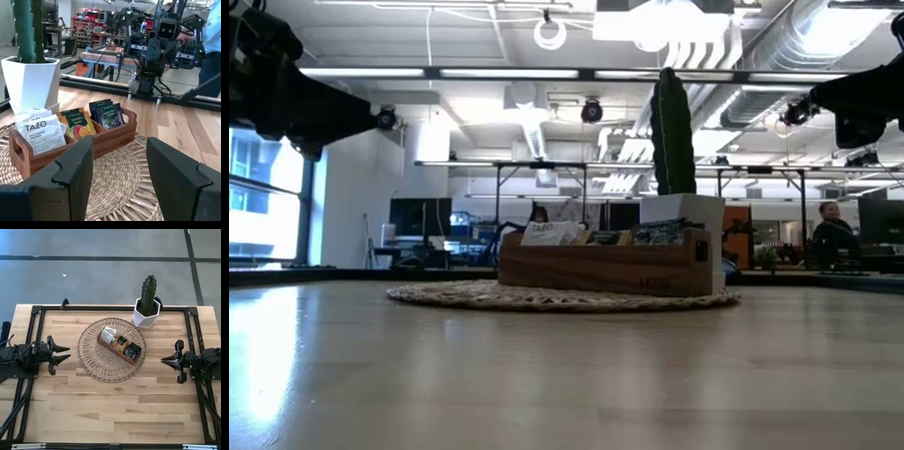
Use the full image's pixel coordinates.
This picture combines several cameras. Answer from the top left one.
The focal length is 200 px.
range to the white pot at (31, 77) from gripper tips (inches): 16.4
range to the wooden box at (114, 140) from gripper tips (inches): 11.2
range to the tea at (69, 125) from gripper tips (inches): 10.9
